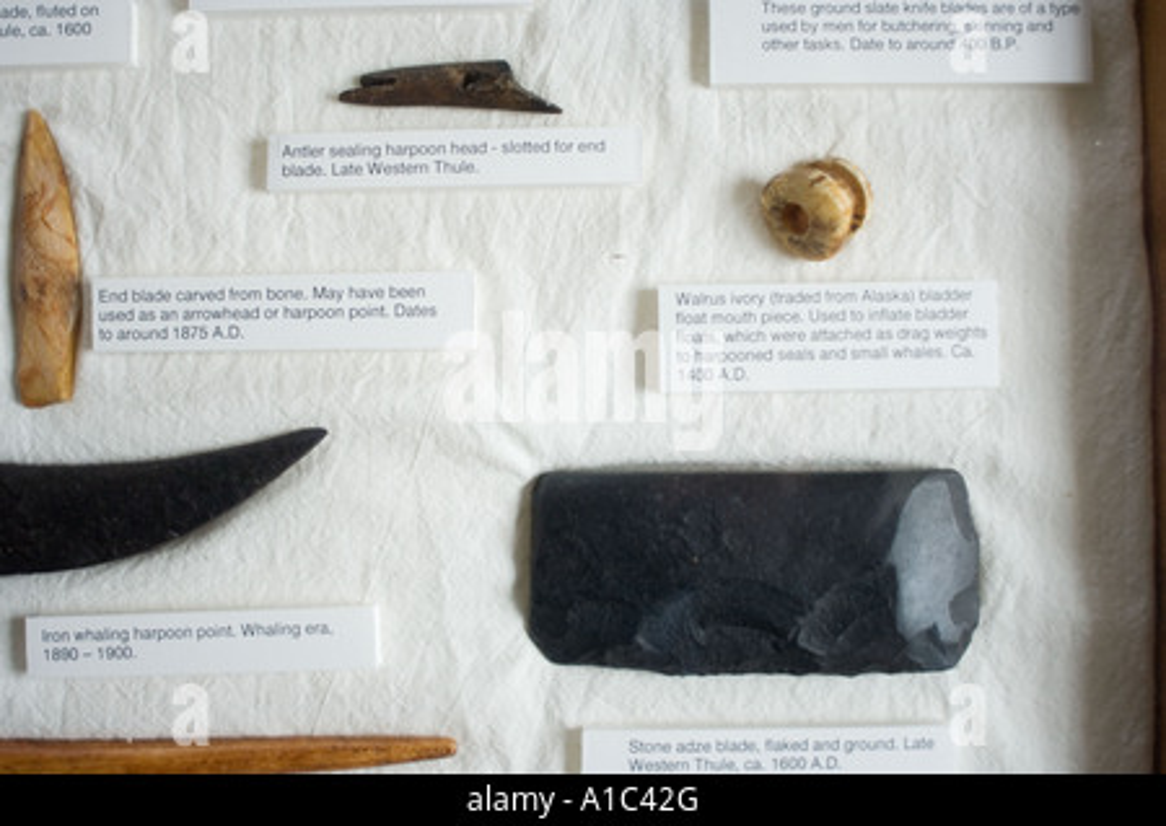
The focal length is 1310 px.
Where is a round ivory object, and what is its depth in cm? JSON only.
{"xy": [817, 208], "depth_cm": 28.6}
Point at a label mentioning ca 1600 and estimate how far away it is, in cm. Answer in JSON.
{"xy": [773, 752], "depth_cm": 29.7}
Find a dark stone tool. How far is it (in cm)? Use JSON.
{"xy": [752, 570], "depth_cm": 29.2}
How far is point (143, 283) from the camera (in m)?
0.30
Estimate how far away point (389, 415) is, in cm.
30.0
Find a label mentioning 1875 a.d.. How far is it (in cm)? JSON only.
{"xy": [281, 312], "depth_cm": 29.8}
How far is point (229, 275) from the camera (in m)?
0.30
